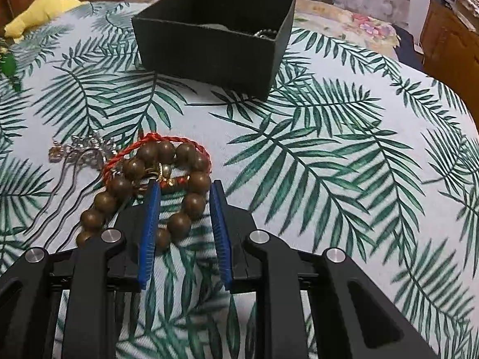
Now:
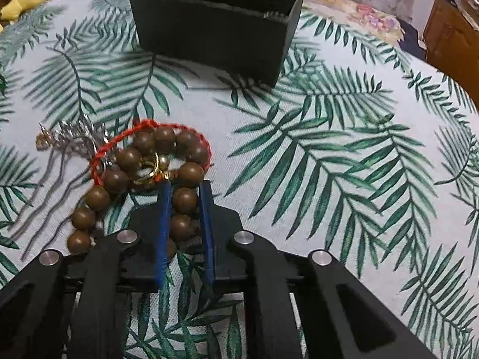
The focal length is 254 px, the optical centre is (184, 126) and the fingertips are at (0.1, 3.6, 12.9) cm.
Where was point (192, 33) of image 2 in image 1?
[190, 54]
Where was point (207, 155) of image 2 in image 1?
[207, 164]
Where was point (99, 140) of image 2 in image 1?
[109, 153]
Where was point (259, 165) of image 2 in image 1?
[252, 171]
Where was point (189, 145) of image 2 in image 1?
[189, 155]
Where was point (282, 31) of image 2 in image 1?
[271, 50]
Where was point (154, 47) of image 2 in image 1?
[155, 66]
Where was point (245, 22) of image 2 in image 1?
[237, 42]
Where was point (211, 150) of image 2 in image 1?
[210, 159]
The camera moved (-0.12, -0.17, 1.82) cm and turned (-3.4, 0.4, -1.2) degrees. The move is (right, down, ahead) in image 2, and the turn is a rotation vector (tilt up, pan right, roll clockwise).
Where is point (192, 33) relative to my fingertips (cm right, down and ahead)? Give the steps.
Same point in image 1: (190, 54)
Lens distortion: small
Without the rotation = (190, 54) rotated by (3.4, -0.4, 1.2) degrees = (190, 38)
Disparity in y = 38 - 33 = 5 px, too small to triangulate
Estimated depth: about 18.5 cm
Right of the camera: about 0.6 cm
Down from the camera: about -7.1 cm
Offset = (right, down, depth) - fingertips = (0.6, -7.1, 18.5) - (0.1, 3.6, 12.9) = (0.5, -10.7, 5.6) cm
Would the fingertips close on that exact spot? no
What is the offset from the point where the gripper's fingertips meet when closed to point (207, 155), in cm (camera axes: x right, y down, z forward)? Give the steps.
Same point in image 1: (207, 164)
Lens distortion: small
Without the rotation = (207, 164) rotated by (3.4, -0.4, 1.2) degrees = (204, 149)
Disparity in y = 149 - 155 = -6 px, too small to triangulate
Estimated depth: about 13.8 cm
Right of the camera = (x - centre x) * depth / focal length = (207 - 184) * 13.8 / 254 = 1.2 cm
Down from the camera = (y - centre y) * depth / focal length = (155 - 126) * 13.8 / 254 = 1.6 cm
Offset = (right, down, depth) - fingertips = (1.2, 1.6, 13.8) - (0.1, 3.6, 12.9) = (1.1, -2.0, 0.9) cm
Would the fingertips close on that exact spot? maybe
